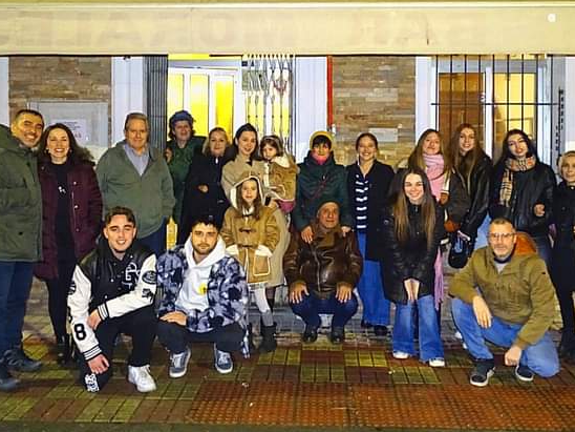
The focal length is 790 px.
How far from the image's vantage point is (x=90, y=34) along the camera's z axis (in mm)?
5369

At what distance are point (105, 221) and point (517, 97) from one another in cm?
503

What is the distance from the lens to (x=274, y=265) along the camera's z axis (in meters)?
7.05

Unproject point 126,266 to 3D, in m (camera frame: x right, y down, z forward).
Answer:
(-1.18, 0.37, 5.87)

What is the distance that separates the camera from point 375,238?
7189mm

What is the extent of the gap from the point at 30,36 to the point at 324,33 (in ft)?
6.46

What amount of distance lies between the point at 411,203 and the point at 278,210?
124 cm

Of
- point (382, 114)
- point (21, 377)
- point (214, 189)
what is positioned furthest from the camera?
point (382, 114)

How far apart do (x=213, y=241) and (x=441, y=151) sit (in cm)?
226

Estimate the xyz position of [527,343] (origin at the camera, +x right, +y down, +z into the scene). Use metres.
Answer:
(1.74, 0.92, 5.69)

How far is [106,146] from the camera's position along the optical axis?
29.2 feet

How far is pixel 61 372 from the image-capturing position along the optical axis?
6254 millimetres

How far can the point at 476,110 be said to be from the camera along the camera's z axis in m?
8.78

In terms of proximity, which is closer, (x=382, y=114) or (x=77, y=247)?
(x=77, y=247)

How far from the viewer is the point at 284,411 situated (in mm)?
5284

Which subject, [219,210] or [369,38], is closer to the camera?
[369,38]

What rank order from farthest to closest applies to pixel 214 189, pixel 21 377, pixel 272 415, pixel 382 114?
pixel 382 114 > pixel 214 189 > pixel 21 377 > pixel 272 415

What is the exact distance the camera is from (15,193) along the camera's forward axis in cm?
590

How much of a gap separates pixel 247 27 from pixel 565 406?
3355 mm

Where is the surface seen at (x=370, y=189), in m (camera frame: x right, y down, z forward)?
(0.77, -0.24, 7.26)

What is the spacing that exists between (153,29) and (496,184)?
3.25m

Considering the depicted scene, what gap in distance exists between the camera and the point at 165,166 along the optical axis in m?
7.06

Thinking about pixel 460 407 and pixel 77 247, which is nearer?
pixel 460 407
